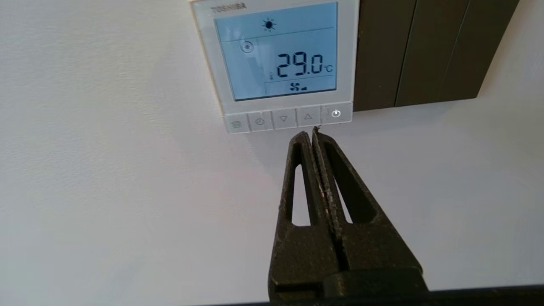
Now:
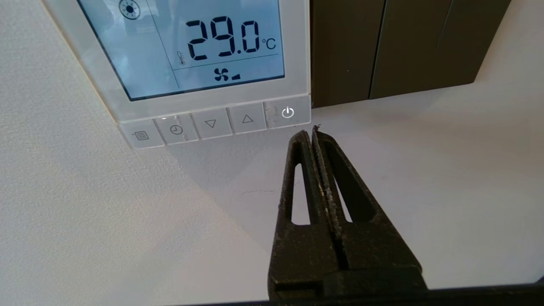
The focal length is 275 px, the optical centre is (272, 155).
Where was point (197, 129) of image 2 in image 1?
[273, 122]
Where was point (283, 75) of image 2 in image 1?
[335, 88]
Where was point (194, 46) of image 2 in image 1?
[281, 68]
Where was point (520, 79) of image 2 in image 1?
[519, 96]
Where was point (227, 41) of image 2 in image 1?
[301, 66]
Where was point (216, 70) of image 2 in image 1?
[291, 84]
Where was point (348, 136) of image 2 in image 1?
[378, 133]
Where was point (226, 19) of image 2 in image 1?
[303, 53]
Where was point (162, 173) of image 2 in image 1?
[239, 154]
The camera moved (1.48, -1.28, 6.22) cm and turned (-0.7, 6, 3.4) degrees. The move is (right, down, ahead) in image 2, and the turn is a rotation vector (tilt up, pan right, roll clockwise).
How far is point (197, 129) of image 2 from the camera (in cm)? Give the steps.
In image 1: (273, 122)
Lens distortion: small
Corrected for the turn = (273, 122) rotated by (0.7, -6, -3.4) degrees = (242, 119)
Shift in x = 242 - 197 = 45 px
Pixels from centre = 242 - 272 = -30 px
Depth = (focal length * move right - pixels from centre * move ahead) / shift = (275 * 1.48 - (-30) * 6.22) / 45 = (407 - (-186.6)) / 45 = 593.6 / 45 = 13.2 cm
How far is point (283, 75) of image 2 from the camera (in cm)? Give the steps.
In image 1: (335, 88)
Lens distortion: small
Corrected for the turn = (335, 88) rotated by (0.7, -6, -3.4) degrees = (301, 83)
Shift in x = 301 - 283 = 18 px
Pixels from centre = 301 - 272 = 29 px
Depth = (focal length * move right - pixels from centre * move ahead) / shift = (275 * 1.48 - 29 * 6.22) / 18 = (407 - 180.38) / 18 = 226.62 / 18 = 12.6 cm
